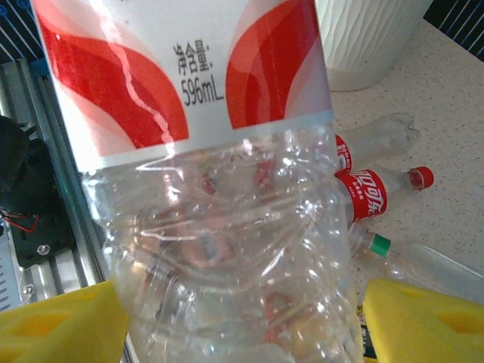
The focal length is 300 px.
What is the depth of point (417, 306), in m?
0.07
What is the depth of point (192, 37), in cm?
6.8
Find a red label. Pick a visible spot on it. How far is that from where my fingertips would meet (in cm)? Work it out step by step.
Where the fingertips would meet: at (247, 294), depth ≈ 9.3 cm
Red label: at (365, 187), depth ≈ 36.0 cm
Forward = object depth - fingertip depth = 36.0 - 9.3 = 26.7 cm
Right of the fingertips ≈ 14.8 cm
Down from the fingertips ≈ -3.1 cm
Total distance = √(forward² + right² + down²) = √(26.7² + 14.8² + (-3.1)²) = 30.7 cm
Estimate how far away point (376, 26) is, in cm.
39.2
